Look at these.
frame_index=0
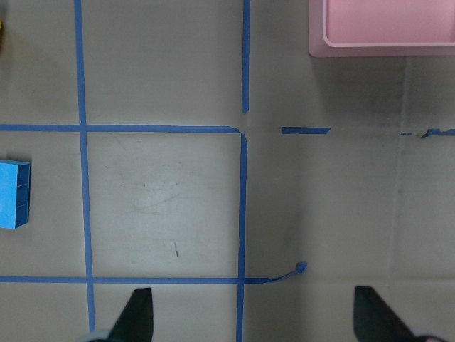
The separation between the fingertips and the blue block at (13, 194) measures 44.8 cm.
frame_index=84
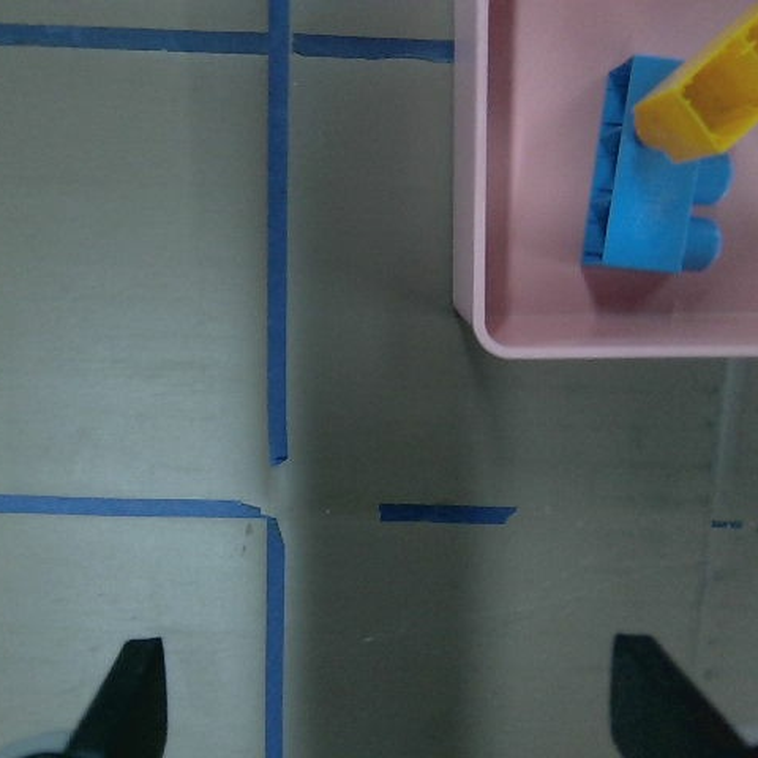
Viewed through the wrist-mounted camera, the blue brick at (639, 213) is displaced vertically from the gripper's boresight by 11.4 cm up.
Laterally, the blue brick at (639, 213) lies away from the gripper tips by 12.7 cm right.
